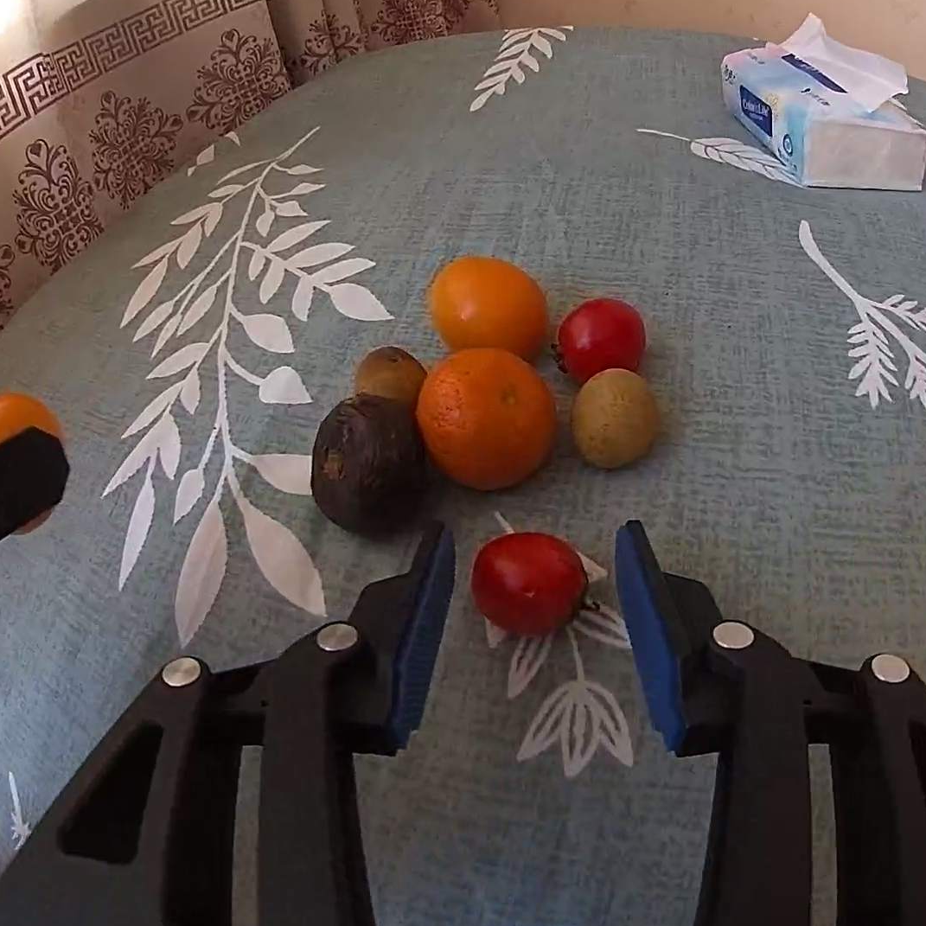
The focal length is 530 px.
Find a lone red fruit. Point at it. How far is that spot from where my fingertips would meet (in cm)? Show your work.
Where the fingertips would meet: pixel (533, 551), depth ≈ 12.9 cm
Lone red fruit: pixel (530, 584), depth ≈ 11.8 cm
Ahead = object depth - fingertip depth = 11.8 - 12.9 = -1.1 cm
Right of the fingertips ≈ -0.1 cm
Down from the fingertips ≈ 0.5 cm
Straight-line distance = √(ahead² + right² + down²) = √((-1.1)² + (-0.1)² + 0.5²) = 1.2 cm
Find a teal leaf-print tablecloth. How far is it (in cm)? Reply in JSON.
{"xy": [710, 357], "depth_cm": 18.0}
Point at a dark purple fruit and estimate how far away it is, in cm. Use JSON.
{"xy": [368, 463], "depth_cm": 13.6}
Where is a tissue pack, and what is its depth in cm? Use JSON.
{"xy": [827, 115], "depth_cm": 21.4}
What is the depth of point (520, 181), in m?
0.269
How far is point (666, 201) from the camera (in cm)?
24.2
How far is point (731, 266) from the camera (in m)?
0.209
